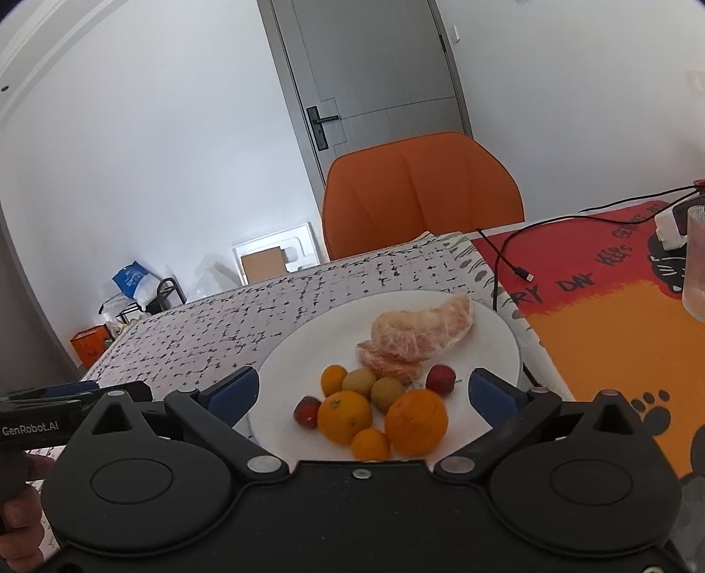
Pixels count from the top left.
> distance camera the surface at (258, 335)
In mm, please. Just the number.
385
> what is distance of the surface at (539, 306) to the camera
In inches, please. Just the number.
11.9
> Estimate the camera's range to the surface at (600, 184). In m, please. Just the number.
0.686
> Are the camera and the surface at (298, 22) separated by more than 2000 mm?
No
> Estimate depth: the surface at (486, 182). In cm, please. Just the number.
70.5
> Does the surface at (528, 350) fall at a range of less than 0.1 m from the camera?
No
